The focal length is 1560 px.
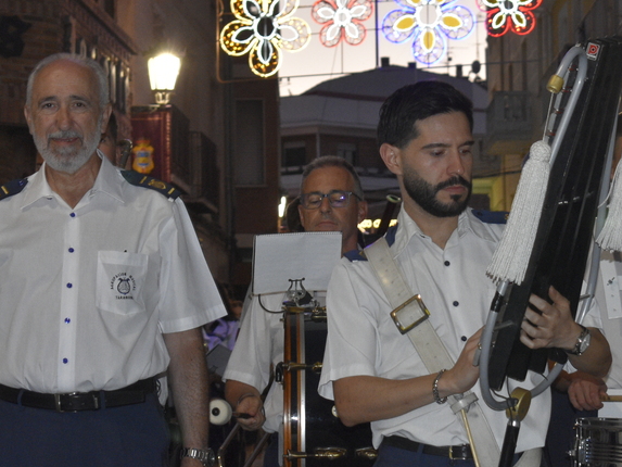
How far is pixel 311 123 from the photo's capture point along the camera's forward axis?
6357cm

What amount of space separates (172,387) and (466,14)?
13936 mm

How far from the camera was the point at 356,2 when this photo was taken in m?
20.2

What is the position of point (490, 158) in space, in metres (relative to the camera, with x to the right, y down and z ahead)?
(5.90, -2.48, 51.15)

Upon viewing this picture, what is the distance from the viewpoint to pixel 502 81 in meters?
49.1

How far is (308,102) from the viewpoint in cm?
6443

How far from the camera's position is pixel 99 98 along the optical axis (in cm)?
555

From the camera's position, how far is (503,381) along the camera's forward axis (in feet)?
13.8

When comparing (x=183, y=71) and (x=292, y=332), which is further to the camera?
(x=183, y=71)

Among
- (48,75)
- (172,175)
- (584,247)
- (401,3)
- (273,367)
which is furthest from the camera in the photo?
(172,175)

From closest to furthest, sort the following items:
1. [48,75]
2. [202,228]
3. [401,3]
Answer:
[48,75], [401,3], [202,228]

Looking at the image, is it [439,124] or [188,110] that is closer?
[439,124]

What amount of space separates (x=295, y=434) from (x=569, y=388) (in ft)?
3.51

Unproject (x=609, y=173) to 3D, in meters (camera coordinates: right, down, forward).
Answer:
(0.87, -0.17, 4.49)

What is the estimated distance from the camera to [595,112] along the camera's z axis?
14.0ft

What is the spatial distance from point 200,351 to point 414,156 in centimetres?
124

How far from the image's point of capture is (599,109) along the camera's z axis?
168 inches

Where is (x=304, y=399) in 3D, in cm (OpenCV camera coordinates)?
(-2, 64, 605)

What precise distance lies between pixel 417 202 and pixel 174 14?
28.3 meters

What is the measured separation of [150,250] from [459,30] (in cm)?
1378

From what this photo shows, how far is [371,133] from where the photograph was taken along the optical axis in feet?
210

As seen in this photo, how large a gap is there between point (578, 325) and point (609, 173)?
1.59 ft

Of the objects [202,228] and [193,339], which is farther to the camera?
[202,228]
